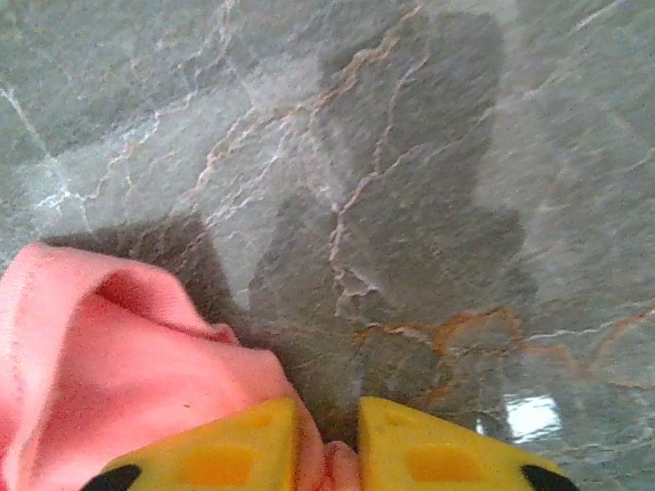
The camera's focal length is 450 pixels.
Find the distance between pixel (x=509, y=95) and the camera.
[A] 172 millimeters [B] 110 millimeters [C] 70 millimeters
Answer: [C] 70 millimeters
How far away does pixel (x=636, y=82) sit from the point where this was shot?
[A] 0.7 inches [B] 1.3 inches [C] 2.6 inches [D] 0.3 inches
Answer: [C] 2.6 inches
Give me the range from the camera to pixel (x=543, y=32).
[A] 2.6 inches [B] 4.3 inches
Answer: [A] 2.6 inches
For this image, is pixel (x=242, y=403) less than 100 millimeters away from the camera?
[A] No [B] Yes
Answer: [B] Yes
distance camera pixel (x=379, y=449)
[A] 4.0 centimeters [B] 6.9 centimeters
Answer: [B] 6.9 centimeters
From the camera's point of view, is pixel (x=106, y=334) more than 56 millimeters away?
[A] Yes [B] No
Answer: [A] Yes
